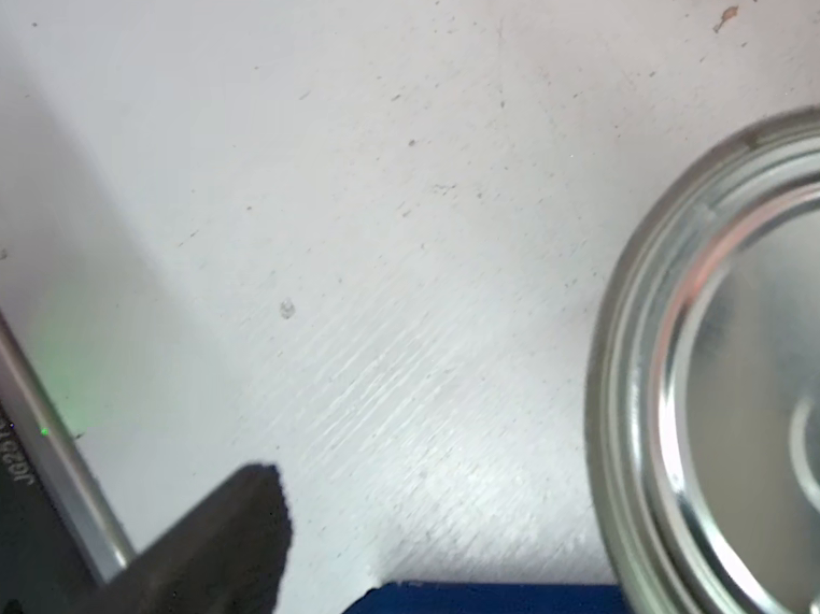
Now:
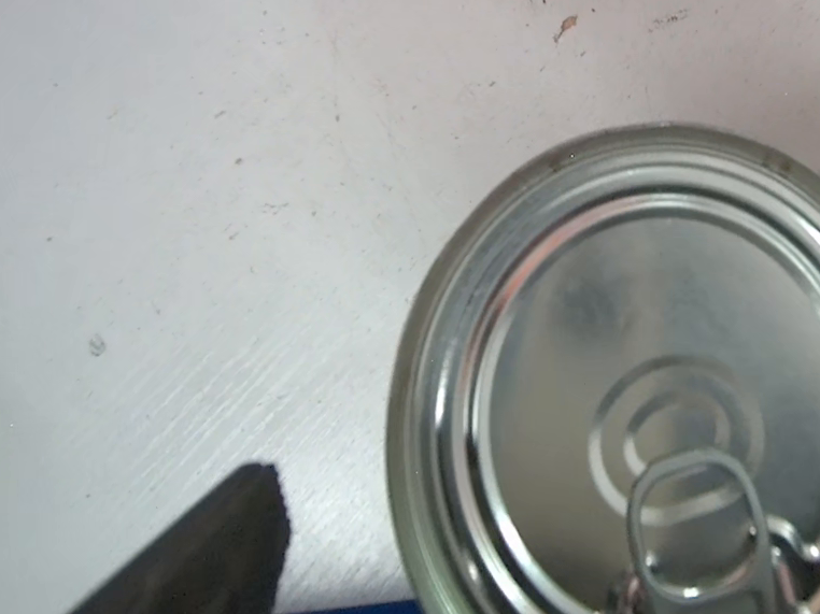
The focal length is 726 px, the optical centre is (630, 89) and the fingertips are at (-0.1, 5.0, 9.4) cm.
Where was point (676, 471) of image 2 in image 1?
out of view
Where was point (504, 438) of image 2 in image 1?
[701, 426]
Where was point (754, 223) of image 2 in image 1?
out of view
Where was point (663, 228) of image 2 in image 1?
out of view
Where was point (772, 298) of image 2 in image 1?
out of view
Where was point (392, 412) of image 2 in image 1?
[590, 388]
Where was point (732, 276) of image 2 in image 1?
out of view
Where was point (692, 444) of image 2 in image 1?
out of view
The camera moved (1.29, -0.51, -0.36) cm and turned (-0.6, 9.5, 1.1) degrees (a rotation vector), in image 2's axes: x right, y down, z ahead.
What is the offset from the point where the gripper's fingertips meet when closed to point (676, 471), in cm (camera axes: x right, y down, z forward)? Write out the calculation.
In image 1: out of view, so can't triangulate
Depth ≈ 11.1 cm
Right of the camera ≈ 0.7 cm
Down from the camera ≈ 5.5 cm
Offset = (right, down, depth) - fingertips = (0.7, 5.5, 11.1) - (-0.1, 5.0, 9.4) = (0.8, 0.5, 1.7) cm
Between the fingers? maybe
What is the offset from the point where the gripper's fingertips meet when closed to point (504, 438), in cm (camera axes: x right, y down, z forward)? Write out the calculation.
In image 1: (701, 426)
Lens distortion: small
Without the rotation = (701, 426) rotated by (0.6, -9.5, -1.1) degrees = (587, 415)
Parallax in x = 587 - 504 = 83 px
Pixels from centre = 587 - 630 = -43 px
Depth = (focal length × move right - pixels from centre × move ahead) / parallax = (726 × 1.29 - (-43) × (-0.36)) / 83 = (936.54 - 15.48) / 83 = 921.06 / 83 = 11.1 cm
Right of the camera ≈ -1.9 cm
Down from the camera ≈ 5.0 cm
Offset = (right, down, depth) - fingertips = (-1.9, 5.0, 11.1) - (-0.1, 5.0, 9.4) = (-1.8, 0.0, 1.7) cm
Between the fingers? no
